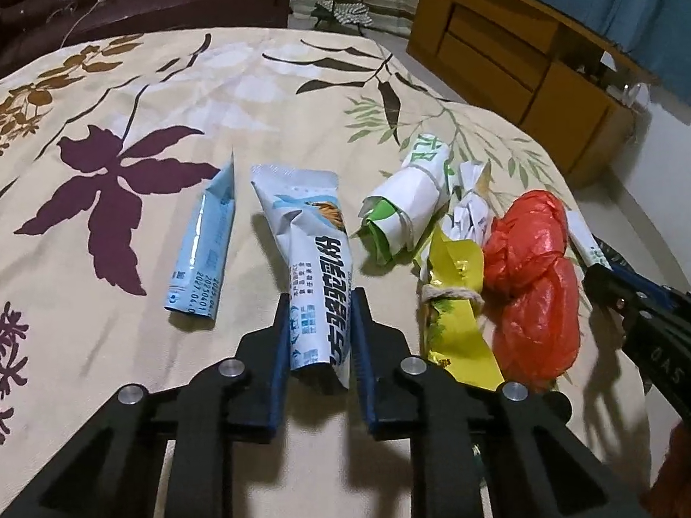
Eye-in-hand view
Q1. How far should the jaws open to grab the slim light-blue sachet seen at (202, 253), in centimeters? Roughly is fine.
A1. 2 centimeters

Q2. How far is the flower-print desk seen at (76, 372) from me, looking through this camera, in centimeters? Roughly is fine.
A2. 10 centimeters

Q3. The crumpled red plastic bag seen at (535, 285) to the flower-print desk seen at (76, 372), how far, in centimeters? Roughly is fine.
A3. 19 centimeters

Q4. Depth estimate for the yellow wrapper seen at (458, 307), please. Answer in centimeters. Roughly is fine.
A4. 12 centimeters

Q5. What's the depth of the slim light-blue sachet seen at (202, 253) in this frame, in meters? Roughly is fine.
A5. 0.13 meters

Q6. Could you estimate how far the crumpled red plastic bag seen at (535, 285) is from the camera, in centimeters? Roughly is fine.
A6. 12 centimeters

